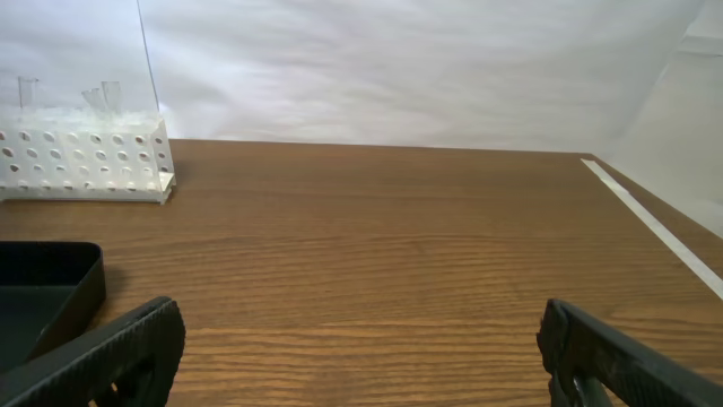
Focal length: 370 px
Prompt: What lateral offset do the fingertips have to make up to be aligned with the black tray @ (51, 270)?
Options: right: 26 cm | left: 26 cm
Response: left: 26 cm

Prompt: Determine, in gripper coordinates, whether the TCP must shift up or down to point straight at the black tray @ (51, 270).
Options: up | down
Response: down

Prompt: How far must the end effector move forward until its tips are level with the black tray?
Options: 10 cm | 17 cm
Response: 17 cm

